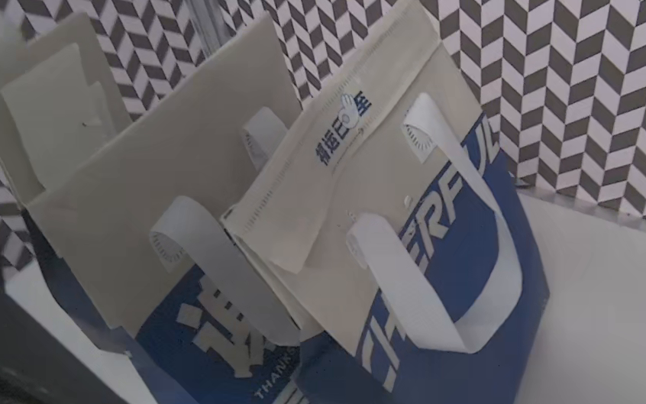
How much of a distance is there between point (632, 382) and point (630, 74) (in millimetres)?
251

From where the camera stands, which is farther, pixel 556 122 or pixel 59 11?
pixel 59 11

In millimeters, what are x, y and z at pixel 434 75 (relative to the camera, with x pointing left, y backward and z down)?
(-76, -347, -75)

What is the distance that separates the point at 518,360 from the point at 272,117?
25.5 centimetres

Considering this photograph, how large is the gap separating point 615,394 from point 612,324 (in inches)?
2.80

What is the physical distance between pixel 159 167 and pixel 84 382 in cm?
16.1

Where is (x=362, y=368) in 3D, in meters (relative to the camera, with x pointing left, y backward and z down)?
(-0.022, -0.265, 0.084)

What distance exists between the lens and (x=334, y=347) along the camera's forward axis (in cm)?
26.5

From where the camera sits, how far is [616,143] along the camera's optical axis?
48.5 cm

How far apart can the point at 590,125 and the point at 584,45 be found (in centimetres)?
7.2

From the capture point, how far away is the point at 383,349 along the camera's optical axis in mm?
274

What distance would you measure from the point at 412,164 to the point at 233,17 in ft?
1.67

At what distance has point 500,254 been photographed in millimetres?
385

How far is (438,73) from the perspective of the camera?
349 mm

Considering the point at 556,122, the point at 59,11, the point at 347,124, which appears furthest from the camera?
the point at 59,11

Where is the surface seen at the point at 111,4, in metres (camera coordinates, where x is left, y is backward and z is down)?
(0.260, -0.719, -0.222)

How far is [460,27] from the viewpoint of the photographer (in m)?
0.54

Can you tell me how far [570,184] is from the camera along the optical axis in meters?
0.54

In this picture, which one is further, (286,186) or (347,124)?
(347,124)

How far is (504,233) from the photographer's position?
1.271 feet

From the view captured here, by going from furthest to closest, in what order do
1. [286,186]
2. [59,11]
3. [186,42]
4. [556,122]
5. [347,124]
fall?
[186,42], [59,11], [556,122], [347,124], [286,186]

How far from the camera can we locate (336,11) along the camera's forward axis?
0.63 meters
